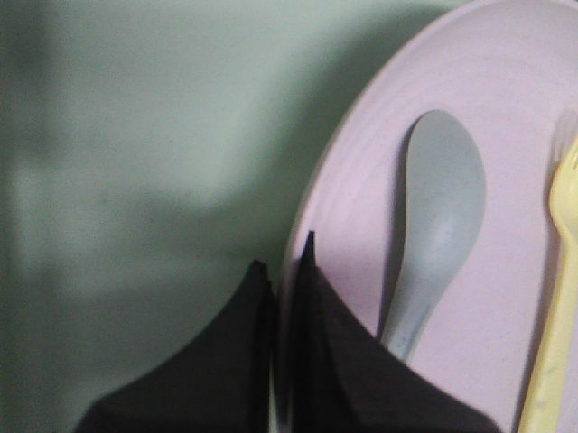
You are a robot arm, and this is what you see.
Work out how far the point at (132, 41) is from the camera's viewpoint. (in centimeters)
Approx. 13.0 centimeters.
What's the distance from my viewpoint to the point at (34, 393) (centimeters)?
Approx. 11.2 centimeters.
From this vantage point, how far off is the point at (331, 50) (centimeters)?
Approx. 16.9 centimeters.
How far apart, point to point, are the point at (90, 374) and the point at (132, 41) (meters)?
Approx. 0.095 meters.
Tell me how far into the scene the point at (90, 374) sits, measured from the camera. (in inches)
Approx. 4.8 inches.
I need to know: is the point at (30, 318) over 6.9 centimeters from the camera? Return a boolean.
True
